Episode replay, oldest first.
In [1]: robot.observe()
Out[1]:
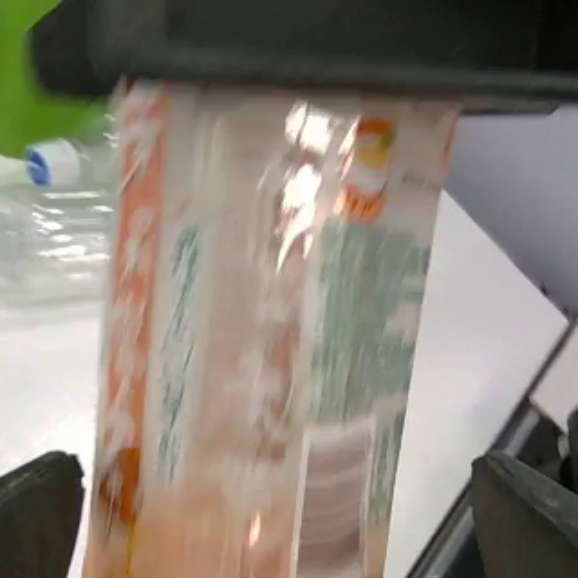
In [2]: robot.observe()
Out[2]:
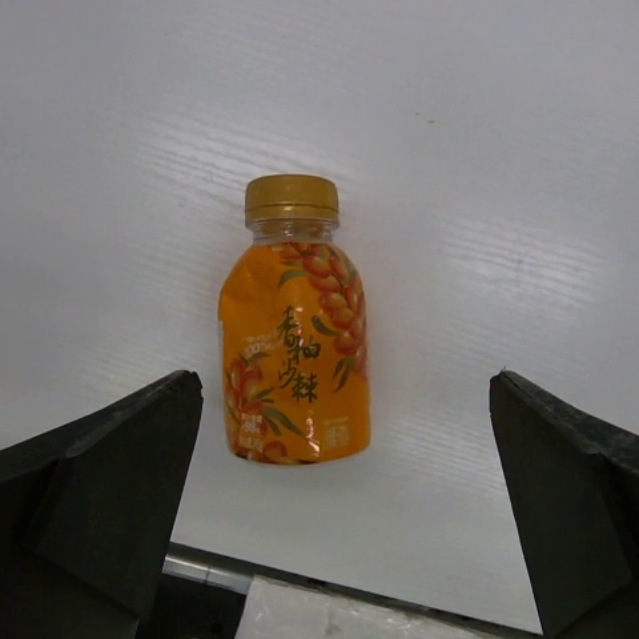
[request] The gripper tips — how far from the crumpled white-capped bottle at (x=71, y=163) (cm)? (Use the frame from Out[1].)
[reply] 35.5 cm
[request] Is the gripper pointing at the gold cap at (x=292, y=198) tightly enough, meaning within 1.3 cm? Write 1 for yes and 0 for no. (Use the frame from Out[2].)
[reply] 0
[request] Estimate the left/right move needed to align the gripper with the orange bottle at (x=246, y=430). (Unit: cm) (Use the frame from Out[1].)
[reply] left: 0.3 cm
